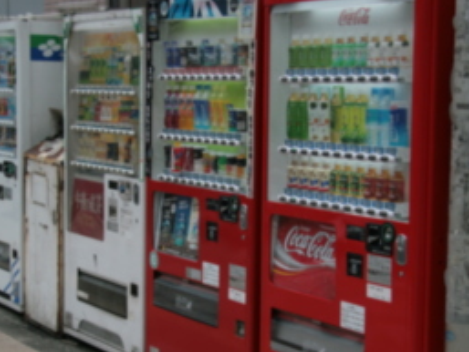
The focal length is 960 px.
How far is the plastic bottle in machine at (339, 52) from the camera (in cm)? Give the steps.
Edges: (339, 37), (338, 67)
Physical span ≈ 17.5 cm
Apparent span = √((339 − 338)² + (67 − 37)²) = 30 px
Distance from the camera = focal length × physical span ÷ apparent span = 960 × 17.5 ÷ 30 = 560.0 cm
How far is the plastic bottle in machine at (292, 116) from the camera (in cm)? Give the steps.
Edges: (293, 93), (293, 139)
Physical span ≈ 27.7 cm
Apparent span = 139 − 93 = 46 px
Distance from the camera = focal length × physical span ÷ apparent span = 960 × 27.7 ÷ 46 = 578.1 cm
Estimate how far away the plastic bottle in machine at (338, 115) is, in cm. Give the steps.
Edges: (338, 87), (337, 142)
Physical span ≈ 32.5 cm
Apparent span = √((338 − 337)² + (142 − 87)²) = 55 px
Distance from the camera = focal length × physical span ÷ apparent span = 960 × 32.5 ÷ 55 = 567.3 cm
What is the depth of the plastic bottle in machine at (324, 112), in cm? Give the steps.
Edges: (324, 89), (324, 141)
Physical span ≈ 30.5 cm
Apparent span = 141 − 89 = 52 px
Distance from the camera = focal length × physical span ÷ apparent span = 960 × 30.5 ÷ 52 = 563.1 cm
